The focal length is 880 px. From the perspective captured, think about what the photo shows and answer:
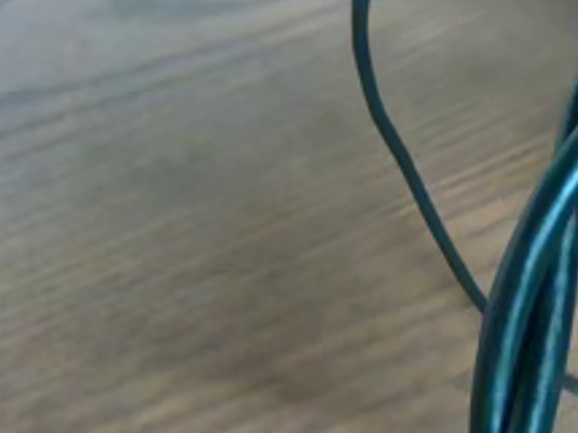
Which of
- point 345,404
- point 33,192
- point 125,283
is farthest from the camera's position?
point 33,192

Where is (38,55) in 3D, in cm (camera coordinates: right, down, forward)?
(-11.0, -7.4, 43.7)

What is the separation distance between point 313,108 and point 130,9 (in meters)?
0.10

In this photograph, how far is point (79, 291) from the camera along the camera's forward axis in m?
0.38

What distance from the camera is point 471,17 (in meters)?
0.41

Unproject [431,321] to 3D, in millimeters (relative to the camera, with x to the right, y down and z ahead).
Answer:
(58, 42, 351)

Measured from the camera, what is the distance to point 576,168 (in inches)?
3.29

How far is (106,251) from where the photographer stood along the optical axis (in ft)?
1.27

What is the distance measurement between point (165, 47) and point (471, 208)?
16.4cm

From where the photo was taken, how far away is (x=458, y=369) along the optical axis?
34.0 centimetres

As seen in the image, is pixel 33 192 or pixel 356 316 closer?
pixel 356 316

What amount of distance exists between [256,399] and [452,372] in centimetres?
7.7

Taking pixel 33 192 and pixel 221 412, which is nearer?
pixel 221 412

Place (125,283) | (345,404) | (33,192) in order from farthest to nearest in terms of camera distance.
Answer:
1. (33,192)
2. (125,283)
3. (345,404)

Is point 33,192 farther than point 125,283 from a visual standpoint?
Yes

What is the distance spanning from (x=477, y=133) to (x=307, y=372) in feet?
0.43

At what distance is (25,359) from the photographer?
1.216 ft

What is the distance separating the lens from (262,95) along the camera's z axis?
1.347 feet

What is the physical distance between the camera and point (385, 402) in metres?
0.34

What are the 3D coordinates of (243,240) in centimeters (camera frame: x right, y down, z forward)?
(-1.7, 1.0, 38.0)

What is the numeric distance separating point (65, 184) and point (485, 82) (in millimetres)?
189

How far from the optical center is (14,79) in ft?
1.42

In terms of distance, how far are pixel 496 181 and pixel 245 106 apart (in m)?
0.12
